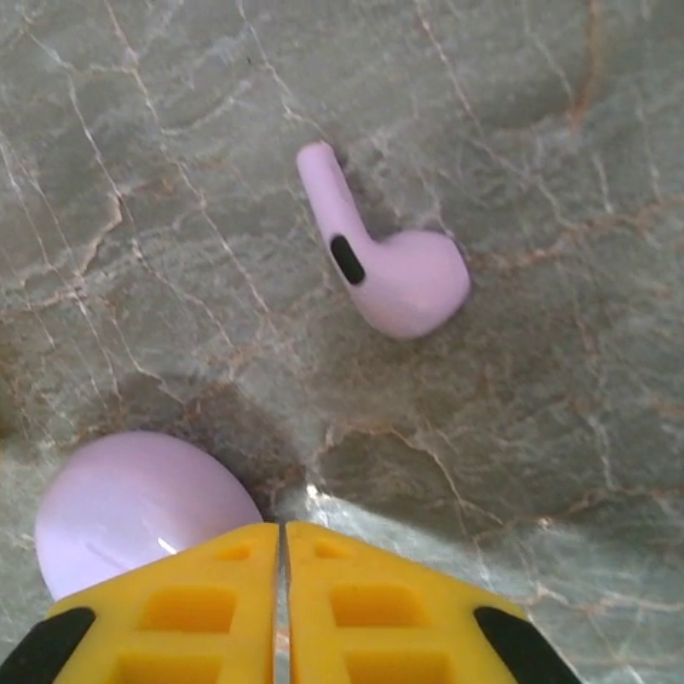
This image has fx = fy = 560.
Determine if the lavender charging case at (144,510) is positioned left of the end effector.

yep

Find the depth of the lavender charging case at (144,510). In centimeters, please. No need to be exact. Spell it out.

ten centimetres

